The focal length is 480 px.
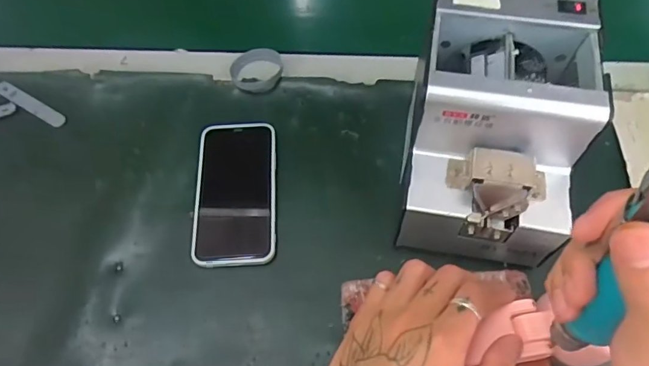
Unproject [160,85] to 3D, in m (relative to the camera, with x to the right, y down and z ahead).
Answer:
(-0.178, -0.105, 0.517)

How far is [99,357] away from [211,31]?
3.717 ft

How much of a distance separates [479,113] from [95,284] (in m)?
0.348

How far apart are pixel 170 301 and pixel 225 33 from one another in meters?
1.106

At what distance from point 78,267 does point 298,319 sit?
0.664ft

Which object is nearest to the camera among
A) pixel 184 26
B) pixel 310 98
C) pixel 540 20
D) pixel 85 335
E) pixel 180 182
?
pixel 540 20

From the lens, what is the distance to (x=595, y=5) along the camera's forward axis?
0.357 meters

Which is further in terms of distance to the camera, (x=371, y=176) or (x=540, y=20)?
(x=371, y=176)

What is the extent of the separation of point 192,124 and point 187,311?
7.54 inches

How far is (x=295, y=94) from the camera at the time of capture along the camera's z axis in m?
0.506

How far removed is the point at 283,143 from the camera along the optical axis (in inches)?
19.01

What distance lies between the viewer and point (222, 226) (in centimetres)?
43.6

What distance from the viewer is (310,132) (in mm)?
489

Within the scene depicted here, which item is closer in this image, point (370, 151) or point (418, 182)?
point (418, 182)

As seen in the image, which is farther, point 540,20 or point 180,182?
point 180,182

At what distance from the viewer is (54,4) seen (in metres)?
1.021

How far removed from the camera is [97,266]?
0.427m

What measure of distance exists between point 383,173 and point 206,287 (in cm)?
19.5

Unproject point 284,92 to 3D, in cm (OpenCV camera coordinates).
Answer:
(-4.2, -9.6, 50.6)

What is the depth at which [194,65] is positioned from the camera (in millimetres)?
532

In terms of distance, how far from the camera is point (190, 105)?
1.652 feet

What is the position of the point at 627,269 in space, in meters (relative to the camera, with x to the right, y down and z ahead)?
(0.126, 0.036, 0.199)

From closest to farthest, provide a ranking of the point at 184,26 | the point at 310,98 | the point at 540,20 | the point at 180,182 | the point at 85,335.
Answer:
the point at 540,20 < the point at 85,335 < the point at 180,182 < the point at 310,98 < the point at 184,26
